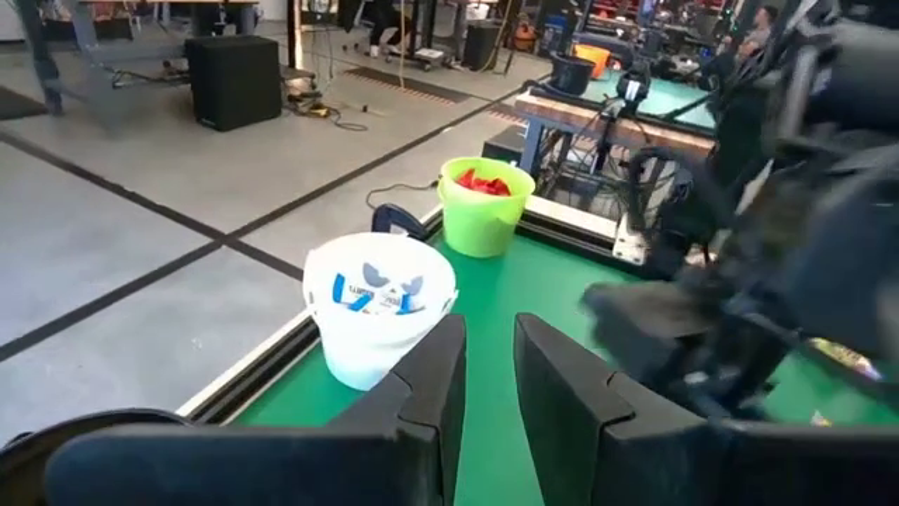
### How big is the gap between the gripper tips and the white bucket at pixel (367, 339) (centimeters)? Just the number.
32.4

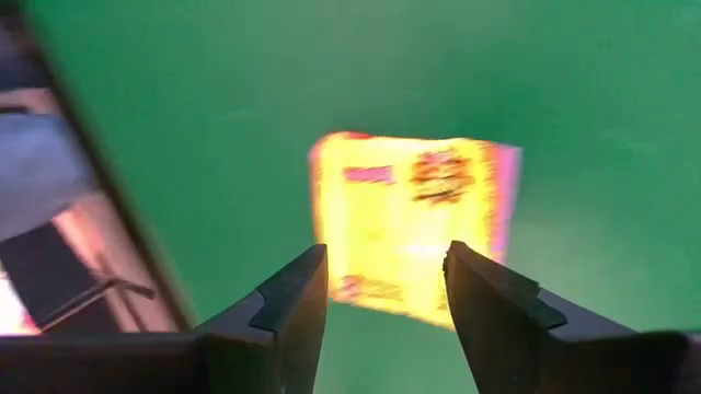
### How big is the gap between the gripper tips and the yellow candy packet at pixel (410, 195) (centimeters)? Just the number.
4.0

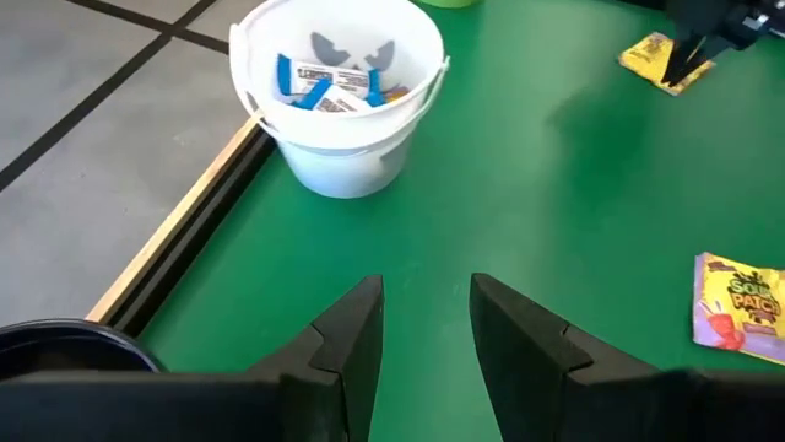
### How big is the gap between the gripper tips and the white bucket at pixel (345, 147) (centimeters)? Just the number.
17.8

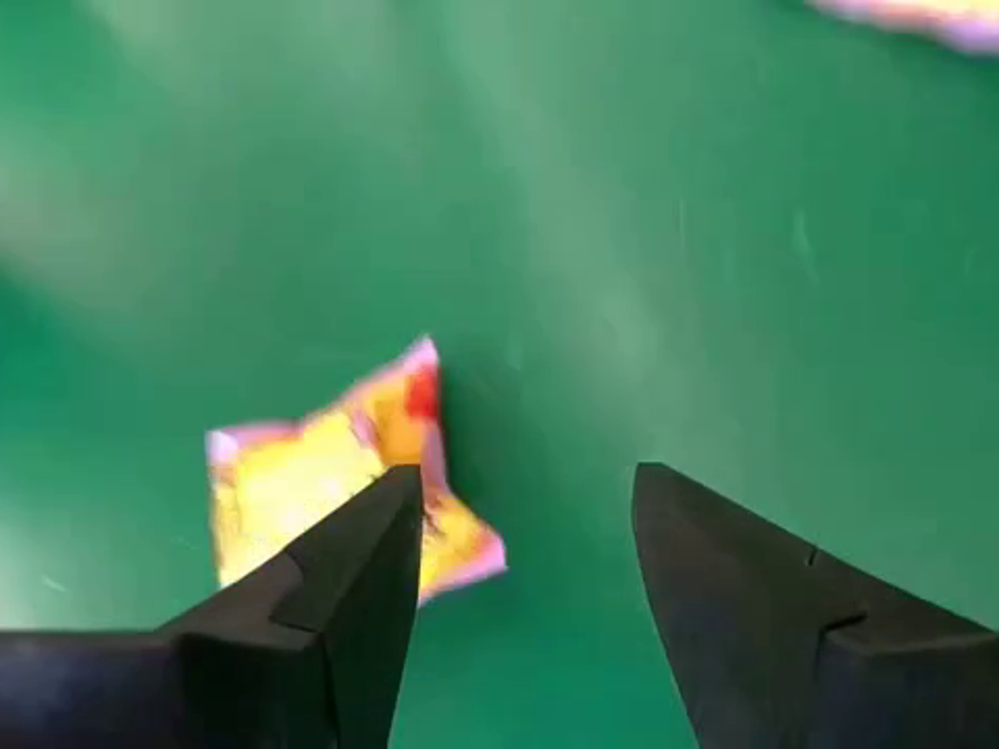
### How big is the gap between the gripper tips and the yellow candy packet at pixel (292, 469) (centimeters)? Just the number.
9.2

